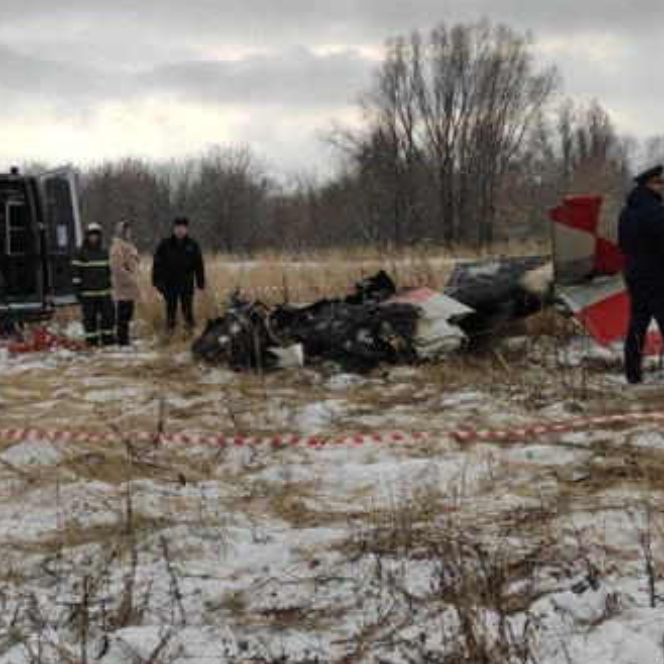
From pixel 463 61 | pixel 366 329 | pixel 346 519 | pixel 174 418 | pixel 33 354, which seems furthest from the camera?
pixel 463 61

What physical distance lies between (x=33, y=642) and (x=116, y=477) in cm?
199

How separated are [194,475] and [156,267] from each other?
615cm

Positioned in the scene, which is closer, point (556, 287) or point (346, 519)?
point (346, 519)

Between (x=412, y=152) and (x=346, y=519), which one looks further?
(x=412, y=152)

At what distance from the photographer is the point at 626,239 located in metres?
7.11

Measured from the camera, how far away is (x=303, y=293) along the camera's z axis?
12.9 metres

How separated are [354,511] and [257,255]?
18216mm

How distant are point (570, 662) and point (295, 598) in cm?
118

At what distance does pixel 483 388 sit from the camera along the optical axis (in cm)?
737

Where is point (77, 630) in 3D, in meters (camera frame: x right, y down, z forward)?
(-0.94, 1.09, 3.45)

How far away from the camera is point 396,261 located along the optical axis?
14.4 m

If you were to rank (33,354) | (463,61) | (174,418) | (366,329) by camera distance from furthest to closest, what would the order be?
(463,61), (33,354), (366,329), (174,418)

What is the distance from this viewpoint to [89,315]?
11039 mm

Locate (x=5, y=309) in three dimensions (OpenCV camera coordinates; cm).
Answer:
(-409, -29, 1135)

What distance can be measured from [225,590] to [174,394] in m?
4.33

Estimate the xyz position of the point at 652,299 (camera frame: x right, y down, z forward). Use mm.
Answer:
(2513, -259, 7043)

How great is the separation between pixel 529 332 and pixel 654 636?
6211mm

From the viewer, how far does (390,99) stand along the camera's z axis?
45.7 m

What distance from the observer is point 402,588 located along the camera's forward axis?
356 cm

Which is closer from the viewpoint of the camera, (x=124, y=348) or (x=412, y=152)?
(x=124, y=348)

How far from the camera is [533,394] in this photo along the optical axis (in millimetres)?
7042

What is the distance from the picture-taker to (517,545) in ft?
12.9
